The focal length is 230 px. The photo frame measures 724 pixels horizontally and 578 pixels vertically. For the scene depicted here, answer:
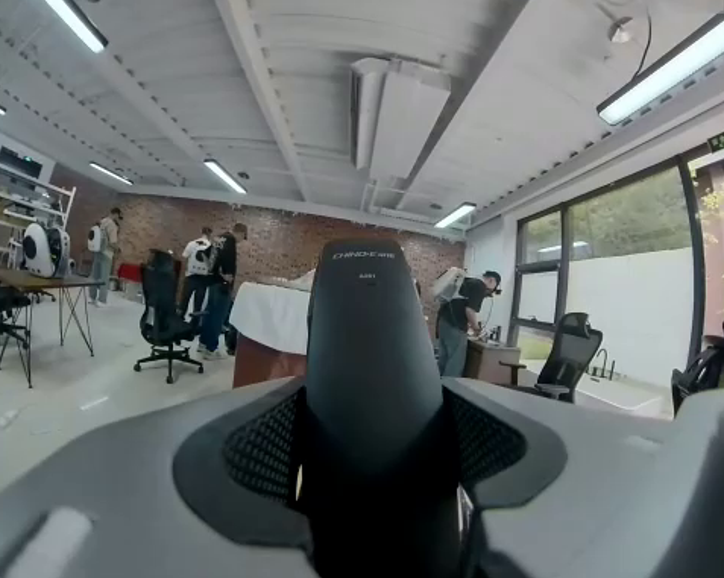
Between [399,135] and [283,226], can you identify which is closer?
[399,135]

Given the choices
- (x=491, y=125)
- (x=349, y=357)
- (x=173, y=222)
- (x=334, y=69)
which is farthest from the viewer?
(x=173, y=222)

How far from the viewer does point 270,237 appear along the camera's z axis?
420.0 centimetres

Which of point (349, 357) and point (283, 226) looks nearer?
point (349, 357)

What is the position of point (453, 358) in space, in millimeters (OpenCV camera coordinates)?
(920, 723, 2202)

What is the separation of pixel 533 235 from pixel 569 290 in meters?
1.128

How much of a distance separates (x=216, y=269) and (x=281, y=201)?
2309 millimetres

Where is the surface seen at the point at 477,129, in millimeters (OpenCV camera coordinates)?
(1168, -1610, 1850)

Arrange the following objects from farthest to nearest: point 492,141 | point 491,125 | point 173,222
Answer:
point 173,222
point 492,141
point 491,125

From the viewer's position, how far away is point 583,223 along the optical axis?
206.0cm

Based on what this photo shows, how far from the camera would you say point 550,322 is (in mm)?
2532

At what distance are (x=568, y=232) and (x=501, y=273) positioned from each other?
1210 mm

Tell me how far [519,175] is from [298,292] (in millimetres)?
3152

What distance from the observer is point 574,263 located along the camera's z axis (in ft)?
7.225

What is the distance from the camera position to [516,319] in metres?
3.190

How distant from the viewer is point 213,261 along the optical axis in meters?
2.446

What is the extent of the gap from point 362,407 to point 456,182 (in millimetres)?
3597

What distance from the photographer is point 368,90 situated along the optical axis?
1.350 m

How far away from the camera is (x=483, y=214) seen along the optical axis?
12.178ft

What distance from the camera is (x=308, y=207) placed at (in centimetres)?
426.1

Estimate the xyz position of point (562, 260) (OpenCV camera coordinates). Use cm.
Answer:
(255.4, -32.7, 232.9)

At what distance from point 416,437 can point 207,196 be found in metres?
5.459

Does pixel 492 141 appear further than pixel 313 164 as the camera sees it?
No
